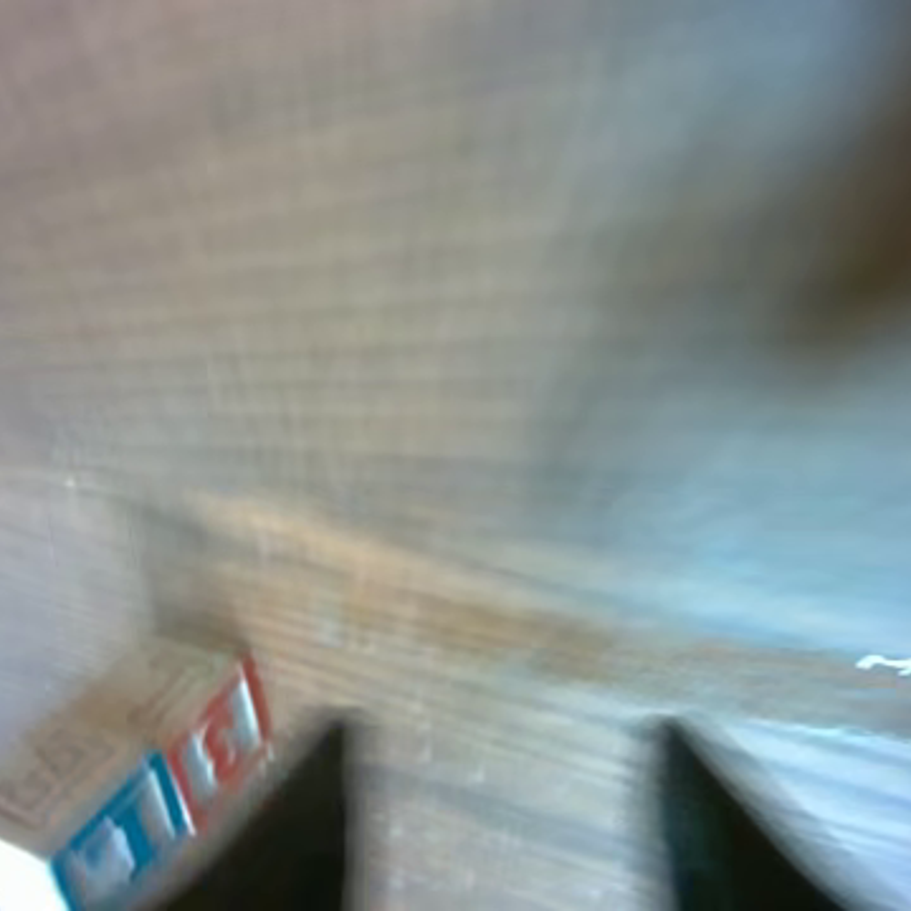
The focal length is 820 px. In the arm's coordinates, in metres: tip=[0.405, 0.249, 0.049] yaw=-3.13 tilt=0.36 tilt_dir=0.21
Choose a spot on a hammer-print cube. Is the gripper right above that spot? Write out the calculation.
Hammer-print cube: pixel (180, 697)
Spot straight below the gripper: (631, 523)
Error right in the image ~ -0.098 m
Error up in the image ~ -0.063 m
Image right, in the arm's axes = (cos(yaw), sin(yaw)) = (cos(-3.13), sin(-3.13)) = (-1.000, -0.012)
Image up, in the arm's axes = (-sin(yaw), cos(yaw)) = (0.012, -1.000)
Move = error right * image right + error up * image up = -0.098 * (-1.000, -0.012) + (-0.063) * (0.012, -1.000) = (0.097, 0.064) m
Target = tip + move = (0.405, 0.249) + (0.097, 0.064) = (0.502, 0.313) m
Length of the move = sqrt(0.097**2 + 0.064**2) = 0.116 m
Lined up (within 0.02 m)? 0.116 >= 0.02, so no
